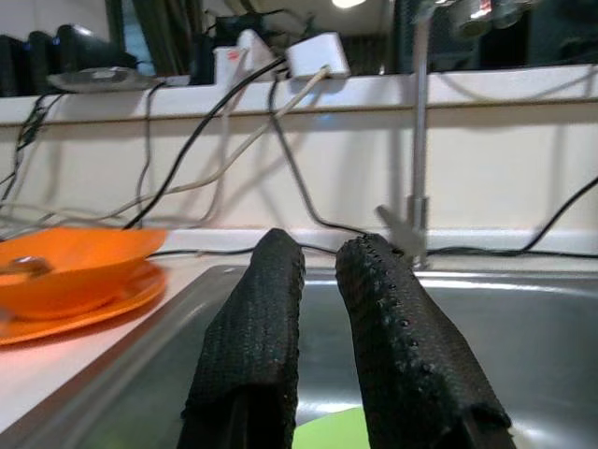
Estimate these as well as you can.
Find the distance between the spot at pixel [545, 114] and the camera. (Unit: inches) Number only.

18.6

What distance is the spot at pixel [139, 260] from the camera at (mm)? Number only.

358

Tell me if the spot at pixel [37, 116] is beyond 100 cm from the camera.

no

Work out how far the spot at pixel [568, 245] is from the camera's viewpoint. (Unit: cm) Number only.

48.8

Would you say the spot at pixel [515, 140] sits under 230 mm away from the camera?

no

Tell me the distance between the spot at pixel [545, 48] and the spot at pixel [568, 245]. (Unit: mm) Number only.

258

